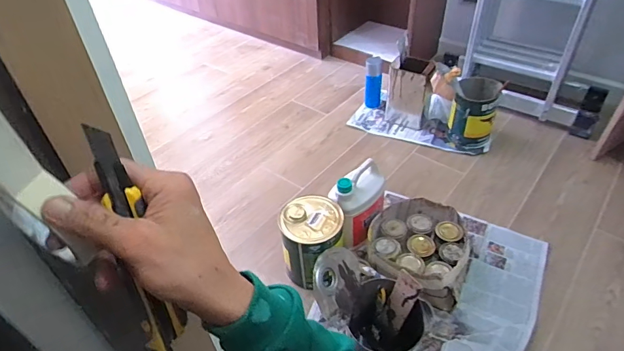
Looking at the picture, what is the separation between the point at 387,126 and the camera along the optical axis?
1.66m

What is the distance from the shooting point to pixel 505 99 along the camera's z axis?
165.9cm

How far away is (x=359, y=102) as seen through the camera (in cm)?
177.8

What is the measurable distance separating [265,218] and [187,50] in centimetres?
143.6

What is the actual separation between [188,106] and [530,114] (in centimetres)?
146.8

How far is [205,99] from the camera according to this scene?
1.94 meters

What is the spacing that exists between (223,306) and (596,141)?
66.55 inches

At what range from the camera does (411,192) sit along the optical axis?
154.0 cm

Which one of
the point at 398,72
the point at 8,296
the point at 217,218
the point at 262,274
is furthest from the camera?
the point at 398,72

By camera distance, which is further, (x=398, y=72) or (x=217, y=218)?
(x=398, y=72)

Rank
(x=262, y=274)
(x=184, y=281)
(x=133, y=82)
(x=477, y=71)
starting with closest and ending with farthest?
(x=184, y=281) → (x=262, y=274) → (x=477, y=71) → (x=133, y=82)

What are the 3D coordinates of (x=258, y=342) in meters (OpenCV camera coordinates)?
(-0.039, 0.119, 0.293)

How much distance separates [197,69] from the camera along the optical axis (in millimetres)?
2160

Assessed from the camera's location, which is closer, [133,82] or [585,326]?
[585,326]

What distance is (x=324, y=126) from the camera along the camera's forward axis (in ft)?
5.50

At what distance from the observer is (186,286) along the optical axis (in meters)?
0.26

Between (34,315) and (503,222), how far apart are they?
1297 millimetres

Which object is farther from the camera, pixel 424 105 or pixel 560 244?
pixel 424 105

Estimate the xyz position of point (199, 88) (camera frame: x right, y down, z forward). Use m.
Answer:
(-0.560, -0.436, 2.049)

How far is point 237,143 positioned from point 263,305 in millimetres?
1405

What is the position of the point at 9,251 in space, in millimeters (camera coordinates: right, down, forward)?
(-264, 66, 358)

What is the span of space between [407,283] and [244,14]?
75.68 inches

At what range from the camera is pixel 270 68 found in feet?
6.69
